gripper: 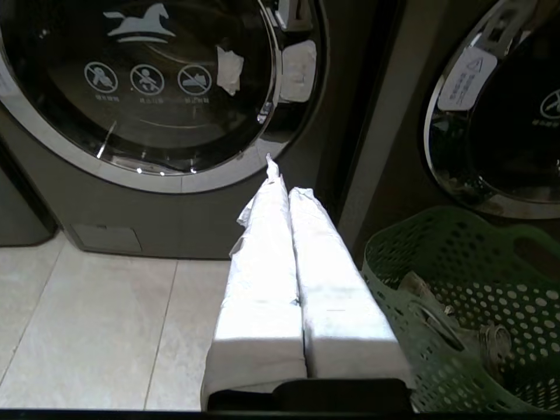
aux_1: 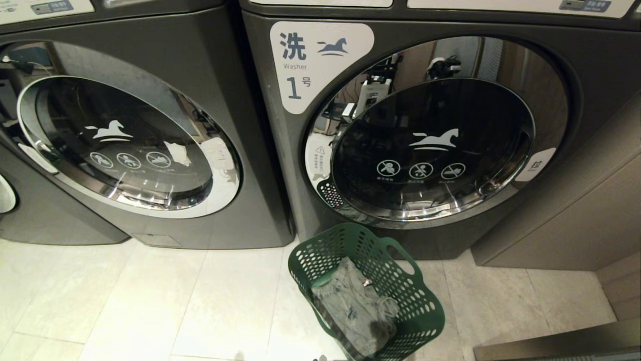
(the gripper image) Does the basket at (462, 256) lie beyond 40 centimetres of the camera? Yes
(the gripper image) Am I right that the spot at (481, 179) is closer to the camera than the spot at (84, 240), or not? Yes
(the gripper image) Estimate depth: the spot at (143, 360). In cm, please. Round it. 84 centimetres
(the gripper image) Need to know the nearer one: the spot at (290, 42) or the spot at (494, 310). The spot at (290, 42)
